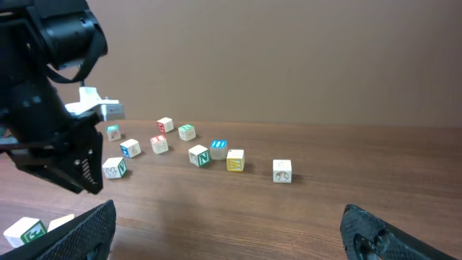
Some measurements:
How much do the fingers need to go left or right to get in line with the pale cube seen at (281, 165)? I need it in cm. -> 8.8 cm to the right
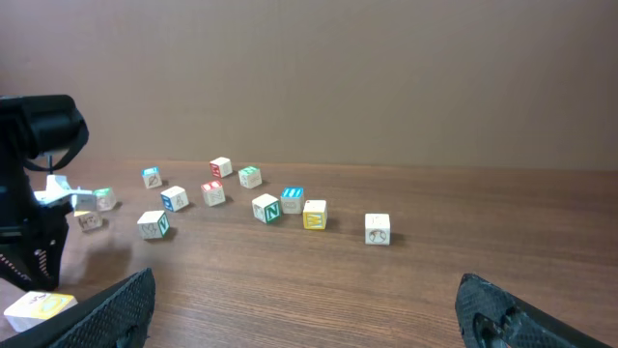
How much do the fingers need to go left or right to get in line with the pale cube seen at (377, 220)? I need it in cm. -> 8.8 cm to the right
